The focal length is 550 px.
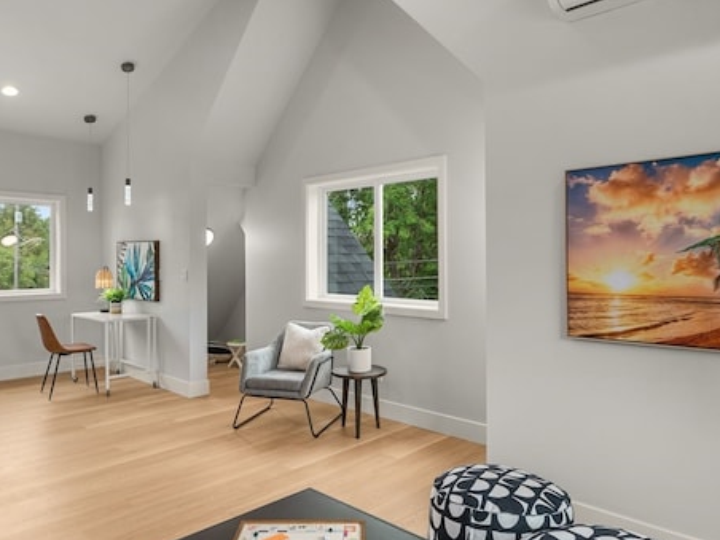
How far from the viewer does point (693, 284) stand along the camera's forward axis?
2384mm

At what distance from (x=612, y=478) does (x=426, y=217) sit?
7.90 ft

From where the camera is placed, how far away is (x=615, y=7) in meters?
2.48

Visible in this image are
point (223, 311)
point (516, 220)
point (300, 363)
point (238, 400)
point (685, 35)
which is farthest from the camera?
point (223, 311)

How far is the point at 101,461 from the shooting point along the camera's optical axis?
3707mm

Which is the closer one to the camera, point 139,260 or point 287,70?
point 287,70

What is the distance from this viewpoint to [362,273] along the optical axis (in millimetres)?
5080

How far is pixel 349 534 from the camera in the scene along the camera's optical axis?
175cm

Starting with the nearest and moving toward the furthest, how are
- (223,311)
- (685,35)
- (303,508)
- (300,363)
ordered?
(303,508) < (685,35) < (300,363) < (223,311)

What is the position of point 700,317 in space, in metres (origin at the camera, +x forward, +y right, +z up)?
(2.37, 1.43, -0.20)

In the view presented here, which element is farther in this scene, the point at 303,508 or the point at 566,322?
the point at 566,322

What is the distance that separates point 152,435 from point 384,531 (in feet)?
9.82

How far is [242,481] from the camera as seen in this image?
339 cm

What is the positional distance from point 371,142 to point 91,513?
3.35 metres

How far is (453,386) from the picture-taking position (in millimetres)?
4231

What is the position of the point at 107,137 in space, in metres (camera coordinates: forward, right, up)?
(6.56, -3.09, 1.62)

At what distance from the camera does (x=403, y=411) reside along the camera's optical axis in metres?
4.56

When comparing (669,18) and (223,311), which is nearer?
(669,18)

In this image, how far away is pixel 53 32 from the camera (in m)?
4.68

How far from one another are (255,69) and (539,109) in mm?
2948

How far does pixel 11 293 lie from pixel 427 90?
518cm

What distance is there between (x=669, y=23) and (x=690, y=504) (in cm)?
209

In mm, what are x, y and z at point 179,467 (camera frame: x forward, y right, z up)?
(3603, -1198, -1303)
